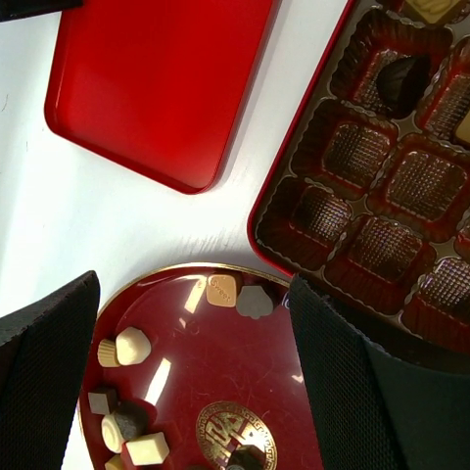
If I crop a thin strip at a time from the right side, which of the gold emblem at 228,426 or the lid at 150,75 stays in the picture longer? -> the lid
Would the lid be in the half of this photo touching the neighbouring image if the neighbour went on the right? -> no
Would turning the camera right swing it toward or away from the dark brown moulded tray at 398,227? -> toward
